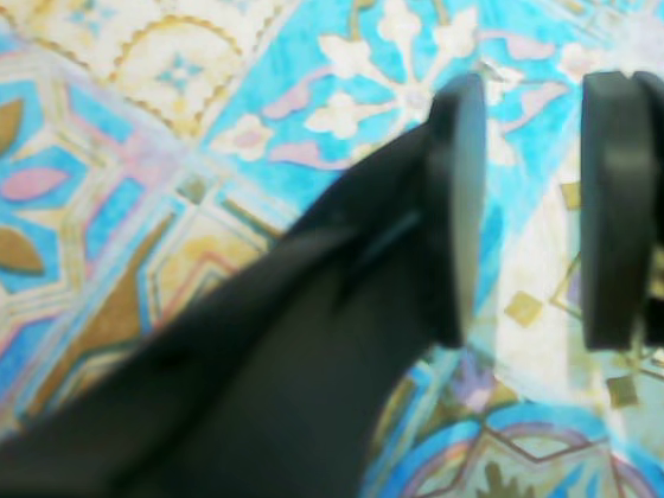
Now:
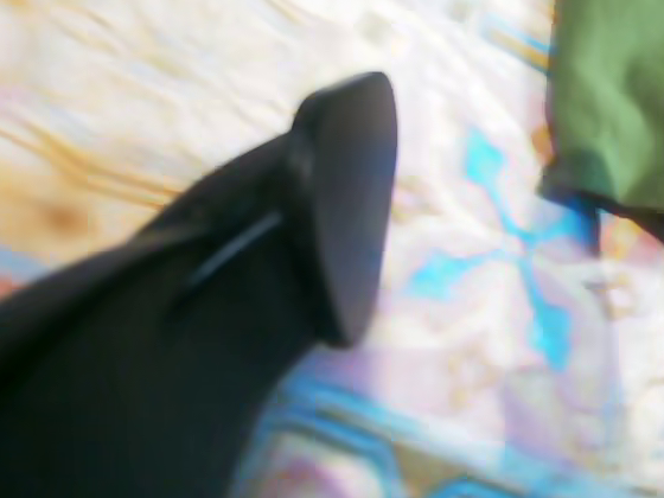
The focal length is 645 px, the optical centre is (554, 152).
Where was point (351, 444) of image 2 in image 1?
out of view
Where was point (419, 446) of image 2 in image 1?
out of view
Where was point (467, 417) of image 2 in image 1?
out of view
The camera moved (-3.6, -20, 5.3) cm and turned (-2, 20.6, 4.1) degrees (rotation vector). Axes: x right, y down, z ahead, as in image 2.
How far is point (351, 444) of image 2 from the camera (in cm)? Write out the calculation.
In image 1: out of view, so can't triangulate
Estimated depth: about 14.1 cm
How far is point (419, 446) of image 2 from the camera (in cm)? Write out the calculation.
In image 1: out of view, so can't triangulate
Estimated depth: about 14.7 cm
